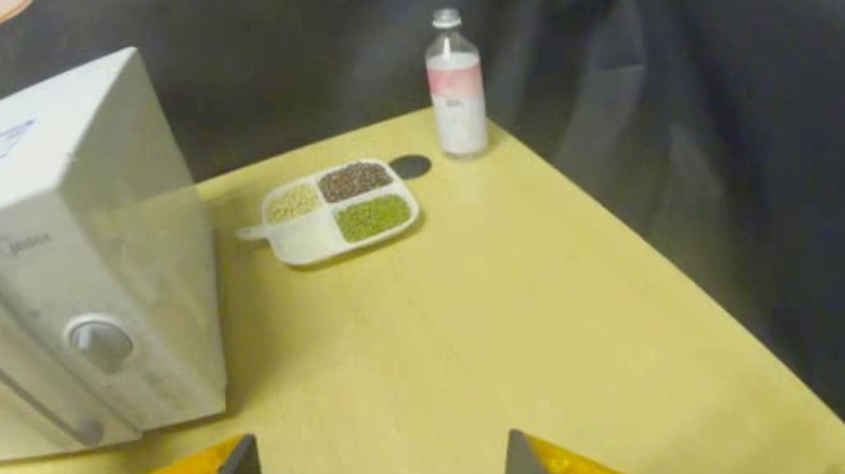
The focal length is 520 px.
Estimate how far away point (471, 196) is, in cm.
53.9
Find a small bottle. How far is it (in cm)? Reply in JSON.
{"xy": [450, 56], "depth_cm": 51.7}
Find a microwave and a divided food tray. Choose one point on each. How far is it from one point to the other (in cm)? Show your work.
Microwave: at (7, 247), depth ≈ 22.8 cm
Divided food tray: at (340, 206), depth ≈ 54.9 cm
Difference in the image plane ≈ 16.3 cm
Depth difference = 54.9 - 22.8 = 32.1 cm
Distance = √(difference in the image plane² + depth difference²) = √(16.3² + 32.1²) = 36.0 cm
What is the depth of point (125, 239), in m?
0.284
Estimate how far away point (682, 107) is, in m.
0.729
